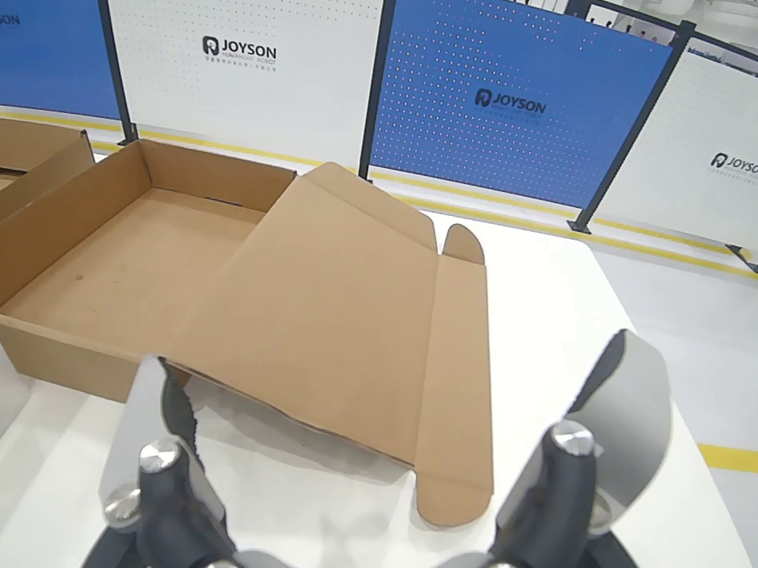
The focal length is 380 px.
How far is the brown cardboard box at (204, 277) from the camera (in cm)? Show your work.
True size ≈ 48.4 cm
Endpoints: (21, 210), (489, 382)
Size in pixels = √((489 - 21)² + (382 - 210)²) = 499 px
Distance from the camera = focal length · true size / size in pixels = 380 · 48.4 / 499 = 36.9 cm
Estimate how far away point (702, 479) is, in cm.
33.5
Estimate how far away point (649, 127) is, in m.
2.046
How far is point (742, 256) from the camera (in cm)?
259.5
